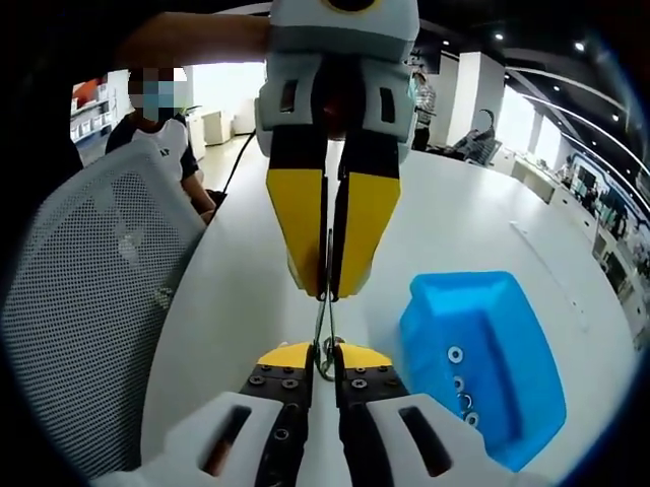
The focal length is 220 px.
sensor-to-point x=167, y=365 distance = 11.9 cm
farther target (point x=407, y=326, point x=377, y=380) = point x=407, y=326
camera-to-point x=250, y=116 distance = 352.6 cm
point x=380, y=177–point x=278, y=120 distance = 4.9 cm
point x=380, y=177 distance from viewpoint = 7.5 cm
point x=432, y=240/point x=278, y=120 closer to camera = point x=278, y=120
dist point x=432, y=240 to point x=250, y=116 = 452.3 cm
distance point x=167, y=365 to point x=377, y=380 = 16.4 cm
